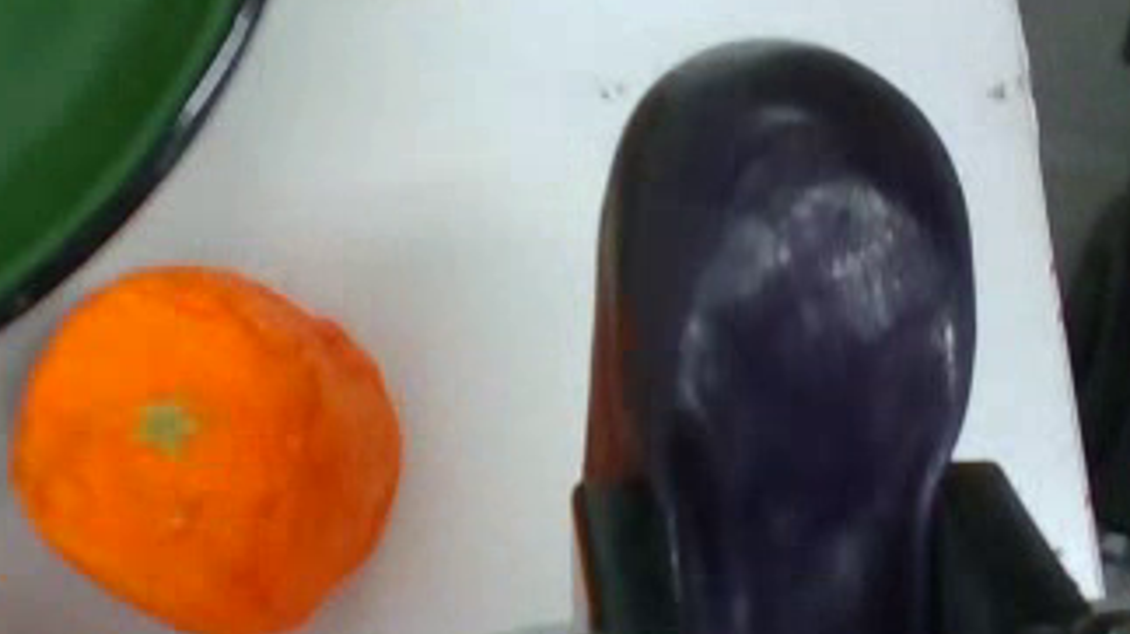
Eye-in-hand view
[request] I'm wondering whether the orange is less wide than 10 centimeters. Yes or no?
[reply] yes
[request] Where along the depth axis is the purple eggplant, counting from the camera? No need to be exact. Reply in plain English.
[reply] Around 19 centimeters.
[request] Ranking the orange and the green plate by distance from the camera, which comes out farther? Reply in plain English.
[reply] I'd go with the green plate.
